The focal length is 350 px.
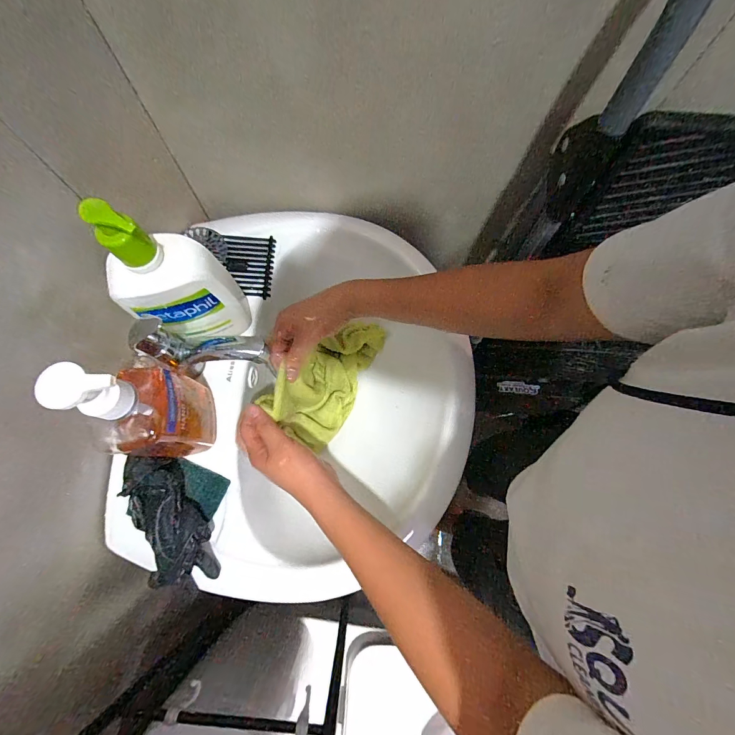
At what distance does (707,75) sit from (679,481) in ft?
1.287

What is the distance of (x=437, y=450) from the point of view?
416 mm

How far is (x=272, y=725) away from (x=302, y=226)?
1.928 ft

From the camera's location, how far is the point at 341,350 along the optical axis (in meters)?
0.506

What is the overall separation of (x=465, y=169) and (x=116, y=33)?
1.268ft

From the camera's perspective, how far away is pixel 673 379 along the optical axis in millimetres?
199

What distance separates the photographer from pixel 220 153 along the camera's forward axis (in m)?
0.437

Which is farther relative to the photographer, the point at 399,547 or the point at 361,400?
the point at 361,400

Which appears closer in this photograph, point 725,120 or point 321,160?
point 725,120

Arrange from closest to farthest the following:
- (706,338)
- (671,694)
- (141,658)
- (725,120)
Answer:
(671,694)
(706,338)
(725,120)
(141,658)

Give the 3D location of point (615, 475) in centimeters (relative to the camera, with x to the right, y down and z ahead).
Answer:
(15.5, 6.7, 21.7)

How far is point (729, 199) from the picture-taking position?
205 mm

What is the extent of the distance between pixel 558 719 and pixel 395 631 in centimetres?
12.2

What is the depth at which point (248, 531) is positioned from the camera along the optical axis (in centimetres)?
37.1

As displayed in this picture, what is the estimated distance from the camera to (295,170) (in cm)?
45.6

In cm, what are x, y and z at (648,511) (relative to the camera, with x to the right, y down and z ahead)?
(15.1, 7.8, 18.7)

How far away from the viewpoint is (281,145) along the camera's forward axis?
42.0cm

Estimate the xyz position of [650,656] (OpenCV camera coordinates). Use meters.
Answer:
(0.122, 0.125, 0.150)

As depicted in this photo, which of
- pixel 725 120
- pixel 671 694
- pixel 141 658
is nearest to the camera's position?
pixel 671 694

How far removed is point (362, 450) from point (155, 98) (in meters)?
0.480

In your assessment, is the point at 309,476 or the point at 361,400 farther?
the point at 361,400

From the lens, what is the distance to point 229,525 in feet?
1.226

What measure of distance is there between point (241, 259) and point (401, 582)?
414 mm
